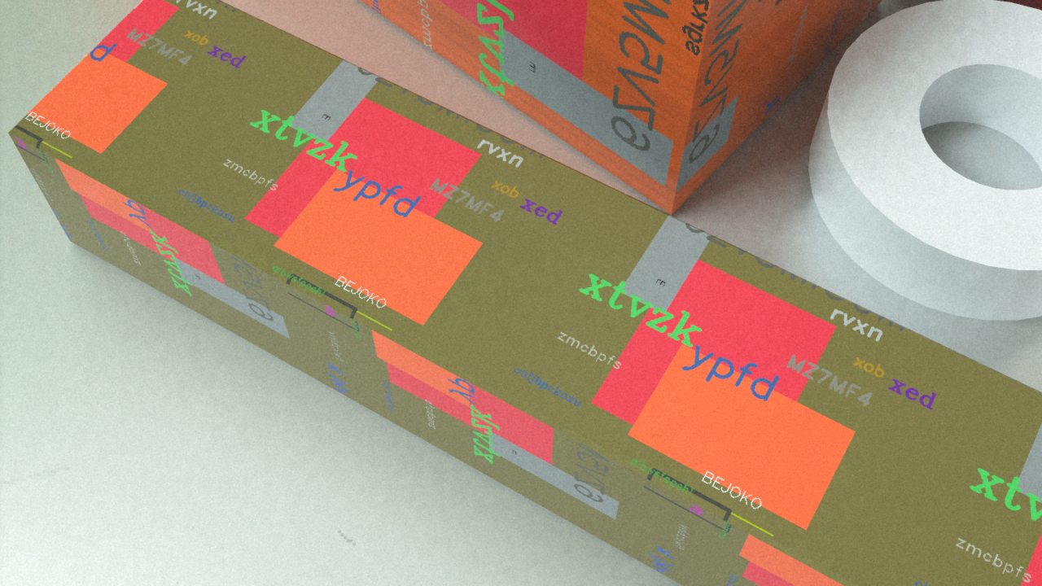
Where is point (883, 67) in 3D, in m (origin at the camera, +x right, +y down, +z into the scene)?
(0.075, -0.047, 0.256)

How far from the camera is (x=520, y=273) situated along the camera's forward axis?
0.209 metres

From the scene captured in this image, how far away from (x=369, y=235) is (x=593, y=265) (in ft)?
0.127

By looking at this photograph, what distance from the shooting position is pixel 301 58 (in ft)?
0.764

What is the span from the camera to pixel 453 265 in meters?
0.209

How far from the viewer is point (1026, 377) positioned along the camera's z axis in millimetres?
241

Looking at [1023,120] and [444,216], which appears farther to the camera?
[1023,120]

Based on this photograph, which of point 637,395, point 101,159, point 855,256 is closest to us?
point 637,395

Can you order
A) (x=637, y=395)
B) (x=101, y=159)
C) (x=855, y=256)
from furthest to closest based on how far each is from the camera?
(x=855, y=256)
(x=101, y=159)
(x=637, y=395)

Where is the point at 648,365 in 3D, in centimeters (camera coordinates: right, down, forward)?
(2.1, 1.2, 20.0)

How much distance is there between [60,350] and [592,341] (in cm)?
11.0

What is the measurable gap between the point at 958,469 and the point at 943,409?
1.0cm

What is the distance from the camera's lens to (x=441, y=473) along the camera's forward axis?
0.231 meters

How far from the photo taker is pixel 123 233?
0.234 meters

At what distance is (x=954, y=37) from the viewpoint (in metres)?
0.260

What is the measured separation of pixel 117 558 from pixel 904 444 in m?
0.137

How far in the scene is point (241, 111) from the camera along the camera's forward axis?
8.90 inches

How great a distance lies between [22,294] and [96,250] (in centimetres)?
1.7

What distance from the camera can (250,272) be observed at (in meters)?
0.214

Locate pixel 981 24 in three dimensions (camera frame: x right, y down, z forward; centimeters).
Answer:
(9.7, -5.7, 26.2)

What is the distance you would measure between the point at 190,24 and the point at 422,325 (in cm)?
8.1
